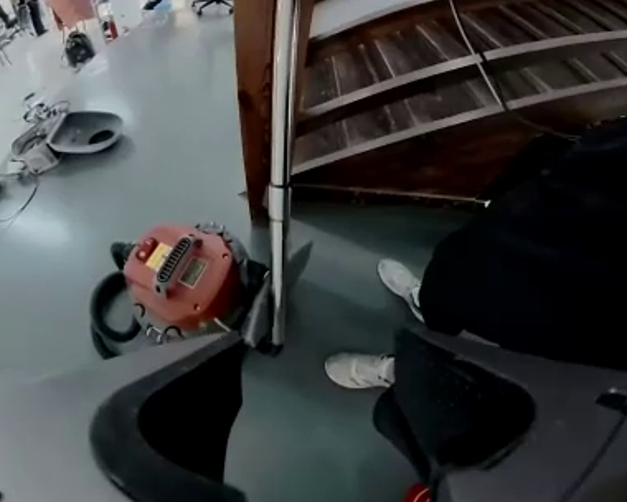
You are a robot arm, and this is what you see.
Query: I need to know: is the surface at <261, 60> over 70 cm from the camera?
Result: no
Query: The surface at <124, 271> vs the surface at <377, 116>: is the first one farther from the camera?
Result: no
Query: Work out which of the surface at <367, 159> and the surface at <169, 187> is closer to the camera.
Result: surface at <367, 159>
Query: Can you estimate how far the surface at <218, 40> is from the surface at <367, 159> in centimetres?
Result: 208.2
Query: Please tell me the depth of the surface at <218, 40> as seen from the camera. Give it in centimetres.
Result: 173.2
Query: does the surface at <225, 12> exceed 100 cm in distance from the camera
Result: yes
